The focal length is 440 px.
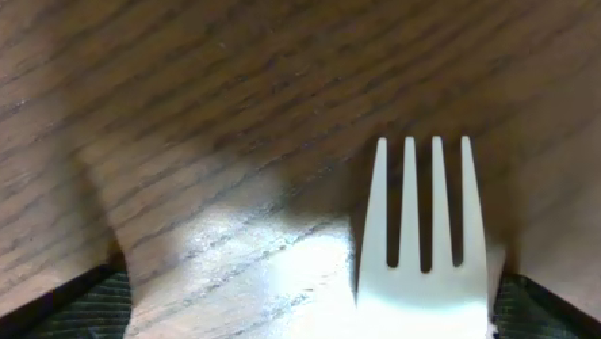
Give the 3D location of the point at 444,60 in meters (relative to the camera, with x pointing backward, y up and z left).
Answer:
(-0.076, 0.019, -0.025)

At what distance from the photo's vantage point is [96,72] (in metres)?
0.079

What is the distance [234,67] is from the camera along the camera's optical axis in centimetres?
7.8

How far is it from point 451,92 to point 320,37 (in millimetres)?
26

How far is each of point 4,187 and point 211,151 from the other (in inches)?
1.72

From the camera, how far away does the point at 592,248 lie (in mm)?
90

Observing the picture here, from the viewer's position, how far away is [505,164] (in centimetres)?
8.3

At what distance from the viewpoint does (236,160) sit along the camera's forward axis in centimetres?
8.5

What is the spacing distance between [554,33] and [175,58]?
0.066 meters

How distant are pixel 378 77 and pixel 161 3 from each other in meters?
0.040

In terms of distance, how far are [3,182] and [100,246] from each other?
23mm

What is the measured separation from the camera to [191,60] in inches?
3.05

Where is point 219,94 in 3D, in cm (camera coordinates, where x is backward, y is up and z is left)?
(-8.0, 1.4, 1.5)

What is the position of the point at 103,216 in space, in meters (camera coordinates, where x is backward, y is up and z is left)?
(-0.091, -0.009, 0.040)

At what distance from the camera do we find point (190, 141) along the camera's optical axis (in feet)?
0.275

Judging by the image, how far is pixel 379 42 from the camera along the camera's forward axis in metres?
0.075

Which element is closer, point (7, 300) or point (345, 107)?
point (345, 107)

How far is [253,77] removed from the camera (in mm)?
78

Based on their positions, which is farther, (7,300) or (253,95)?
(7,300)

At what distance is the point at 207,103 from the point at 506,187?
60 mm
